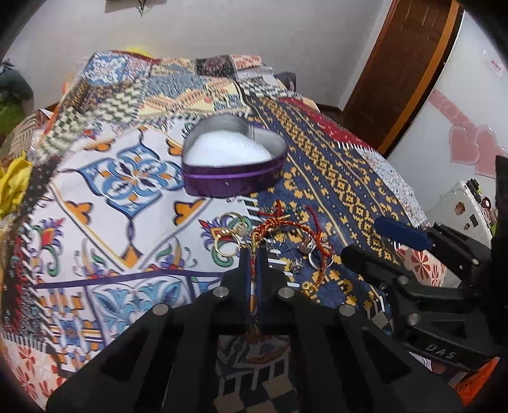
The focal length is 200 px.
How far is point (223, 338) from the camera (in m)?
0.090
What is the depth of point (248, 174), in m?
0.157
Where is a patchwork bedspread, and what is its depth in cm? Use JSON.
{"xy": [106, 237], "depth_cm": 9.5}
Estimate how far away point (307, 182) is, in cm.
19.2
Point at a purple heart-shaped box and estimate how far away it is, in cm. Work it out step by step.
Location: (238, 179)
Opposite edges: (182, 152), (285, 160)
Size in pixels = sqrt((285 - 182)^2 + (160 - 152)^2) = 103 px
Physical size ≈ 8.9 cm
Distance from the camera = focal length * physical size / size in pixels = 200 * 8.9 / 103 = 17.3 cm
